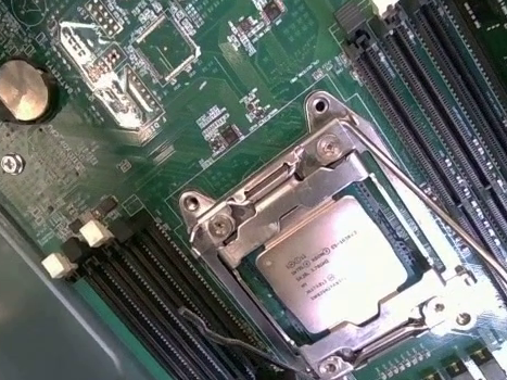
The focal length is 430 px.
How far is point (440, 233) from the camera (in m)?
0.15
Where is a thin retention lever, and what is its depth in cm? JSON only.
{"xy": [495, 266], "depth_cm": 14.8}
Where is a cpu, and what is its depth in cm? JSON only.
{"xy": [346, 274], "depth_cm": 15.2}
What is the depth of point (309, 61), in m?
0.14
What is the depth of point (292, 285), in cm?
15.5
